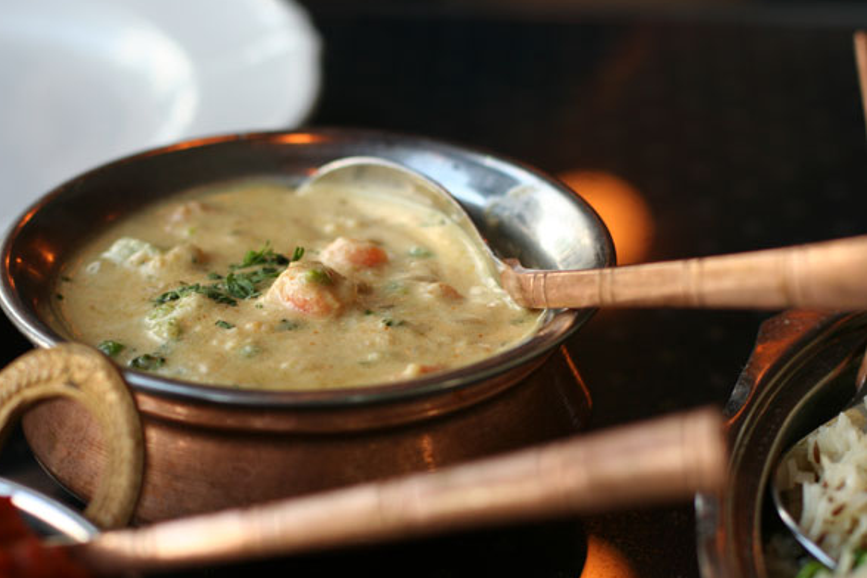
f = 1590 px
(1) Need depth of the chopped cilantro garnish @ (235, 279) from the camera. [centimetres] Number only.
Solution: 38.6
(2) Now find how far the rim of copper bowl @ (301, 398) is from the point at (789, 502). [centimetres] Number only.
Solution: 10.5
(3) Is it more than 20 cm from the camera to the metal spoon @ (444, 497)?
Solution: Yes.
